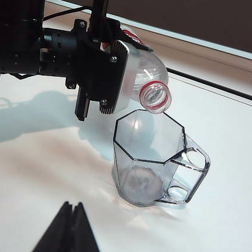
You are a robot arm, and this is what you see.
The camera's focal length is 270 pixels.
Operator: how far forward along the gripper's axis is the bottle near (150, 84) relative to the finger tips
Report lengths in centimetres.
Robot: Approximately 18.5 centimetres.
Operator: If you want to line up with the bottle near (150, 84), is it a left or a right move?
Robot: Right.
